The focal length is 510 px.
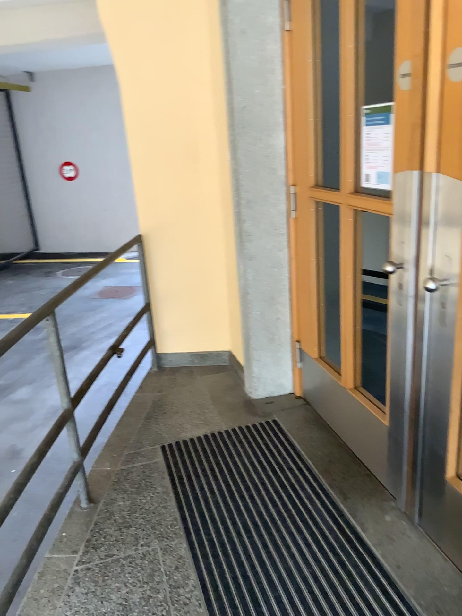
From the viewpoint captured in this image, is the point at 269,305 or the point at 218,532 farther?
the point at 269,305

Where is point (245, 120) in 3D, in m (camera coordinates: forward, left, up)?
(2.51, -0.08, 0.89)

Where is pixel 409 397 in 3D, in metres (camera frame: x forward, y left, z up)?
(1.88, -0.66, -0.35)

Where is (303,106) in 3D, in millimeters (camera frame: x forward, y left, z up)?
(2383, -341, 910)

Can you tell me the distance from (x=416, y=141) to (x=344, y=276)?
0.70 meters

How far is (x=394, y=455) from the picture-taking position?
2096 mm

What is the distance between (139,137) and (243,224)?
907 millimetres

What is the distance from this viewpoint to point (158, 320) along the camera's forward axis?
11.4ft

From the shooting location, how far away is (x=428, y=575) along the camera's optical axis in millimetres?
1765

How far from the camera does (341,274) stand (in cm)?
220

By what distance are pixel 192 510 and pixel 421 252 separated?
138 centimetres

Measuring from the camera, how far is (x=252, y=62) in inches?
95.3

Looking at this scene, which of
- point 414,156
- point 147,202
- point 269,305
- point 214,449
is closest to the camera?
point 414,156

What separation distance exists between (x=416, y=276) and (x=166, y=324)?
2.06 m

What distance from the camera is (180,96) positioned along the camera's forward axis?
3010 mm

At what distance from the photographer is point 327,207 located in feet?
8.17

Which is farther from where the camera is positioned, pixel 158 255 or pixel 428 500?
pixel 158 255

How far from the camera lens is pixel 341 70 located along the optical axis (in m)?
1.99

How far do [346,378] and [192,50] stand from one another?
202 centimetres

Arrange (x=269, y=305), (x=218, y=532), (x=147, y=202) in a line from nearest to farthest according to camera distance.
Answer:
1. (x=218, y=532)
2. (x=269, y=305)
3. (x=147, y=202)

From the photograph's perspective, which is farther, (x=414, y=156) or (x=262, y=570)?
(x=262, y=570)

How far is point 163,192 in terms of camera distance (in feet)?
10.5

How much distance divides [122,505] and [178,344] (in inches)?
57.3
